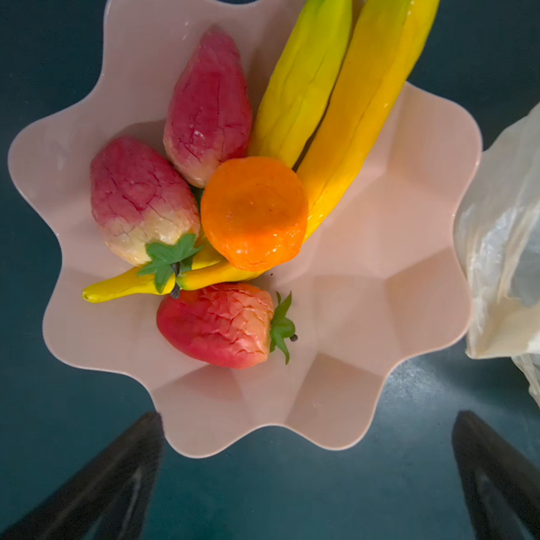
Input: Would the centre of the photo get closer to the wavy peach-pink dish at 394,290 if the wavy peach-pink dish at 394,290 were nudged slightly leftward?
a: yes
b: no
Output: a
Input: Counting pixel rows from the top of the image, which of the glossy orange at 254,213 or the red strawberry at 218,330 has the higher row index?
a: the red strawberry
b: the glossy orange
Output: a
